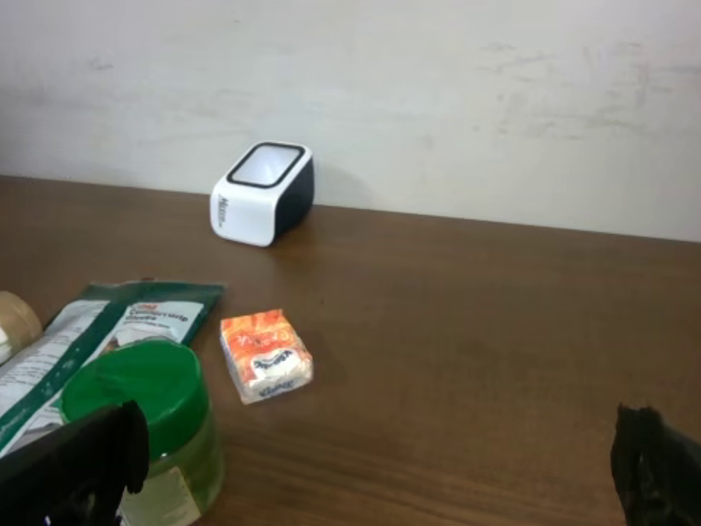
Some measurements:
[request] Distance of point (619, 330) from camera < 0.8 m? (yes/no)
[reply] Yes
[request] Need depth of point (148, 25) from the camera. Report lengths in metres.
[reply] 0.613 m
[request] How much farther from the camera is point (13, 177) than point (9, 322) in metres?
[reply] 0.423 m
[request] What distance separates point (345, 173) from point (100, 73) in metres?
[reply] 0.370 m
[request] 0.8 m — is point (527, 411) closer than that to the camera? (yes/no)
[reply] Yes
[request] Between point (9, 322) and point (13, 177), what's the distance in metres?
[reply] 0.546 m
[request] How far into the scene is point (345, 173), counting from the camera in metres?
[reply] 0.634 m
